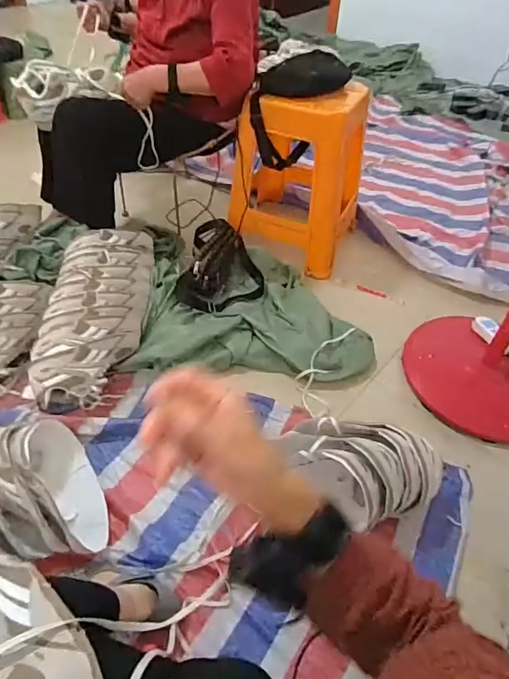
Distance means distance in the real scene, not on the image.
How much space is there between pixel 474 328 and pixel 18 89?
1.287 m

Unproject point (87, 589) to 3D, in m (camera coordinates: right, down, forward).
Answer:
(-0.235, 0.350, 0.626)

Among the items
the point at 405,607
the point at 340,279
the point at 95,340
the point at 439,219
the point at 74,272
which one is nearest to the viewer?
the point at 405,607

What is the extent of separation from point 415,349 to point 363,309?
0.780 ft

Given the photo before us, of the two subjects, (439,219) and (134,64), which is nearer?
(134,64)

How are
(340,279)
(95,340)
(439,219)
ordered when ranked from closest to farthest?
(95,340)
(340,279)
(439,219)

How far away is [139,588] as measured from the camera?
2.261ft

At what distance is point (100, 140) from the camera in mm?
1194

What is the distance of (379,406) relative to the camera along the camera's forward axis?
1.182 m

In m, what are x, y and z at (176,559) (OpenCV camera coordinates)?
(-0.140, 0.396, 0.802)

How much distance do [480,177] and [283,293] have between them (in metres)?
0.999

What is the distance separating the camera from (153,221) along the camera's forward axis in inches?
63.70

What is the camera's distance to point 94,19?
1.311 metres

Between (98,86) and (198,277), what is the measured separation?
0.562 metres

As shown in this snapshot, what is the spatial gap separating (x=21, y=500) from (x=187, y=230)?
92.7 centimetres

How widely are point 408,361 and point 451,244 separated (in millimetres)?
602

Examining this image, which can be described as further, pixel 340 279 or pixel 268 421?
pixel 340 279

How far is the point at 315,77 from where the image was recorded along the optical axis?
1.148 meters

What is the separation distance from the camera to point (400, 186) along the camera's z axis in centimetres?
176.0

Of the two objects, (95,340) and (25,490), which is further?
(95,340)

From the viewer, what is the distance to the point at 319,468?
91.2 centimetres

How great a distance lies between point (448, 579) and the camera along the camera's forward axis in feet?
2.637

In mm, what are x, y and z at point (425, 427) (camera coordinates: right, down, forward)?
(416, 214, 1086)
